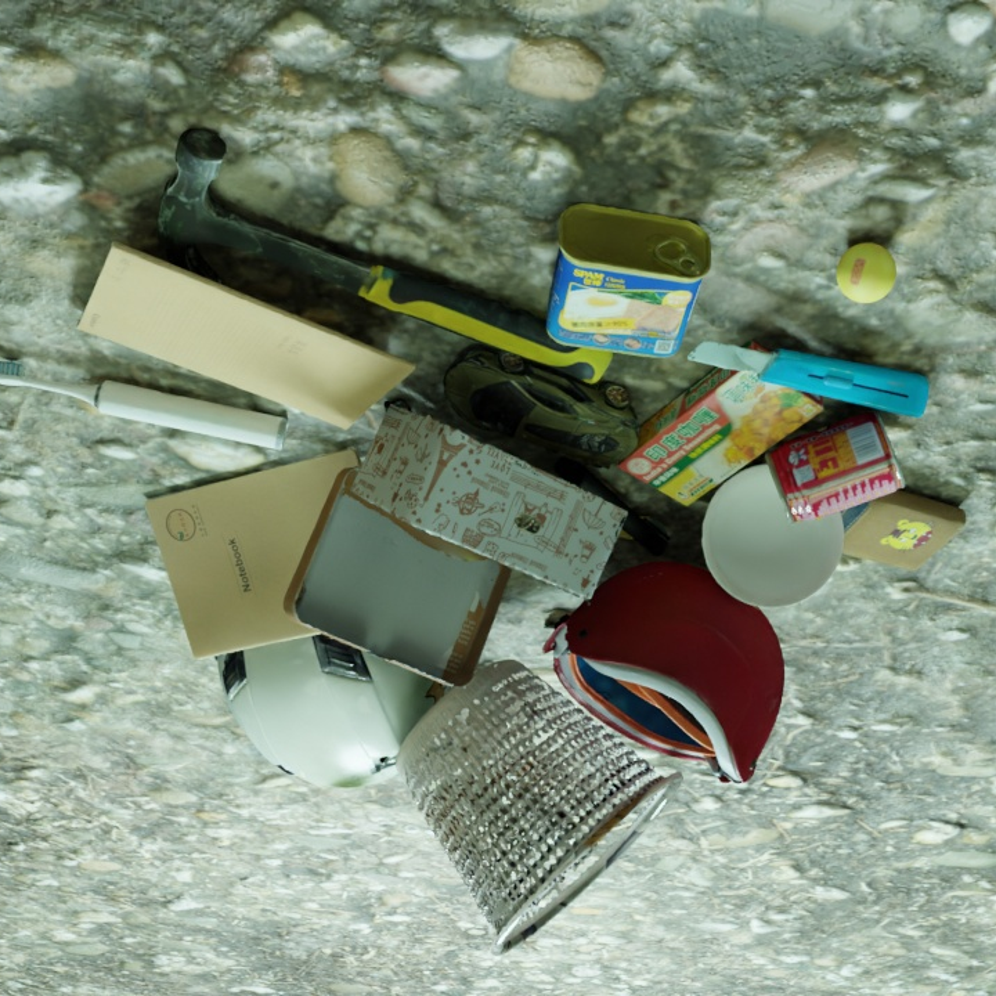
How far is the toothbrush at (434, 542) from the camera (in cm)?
106.0
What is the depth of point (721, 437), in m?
0.983
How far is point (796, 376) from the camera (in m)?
0.924
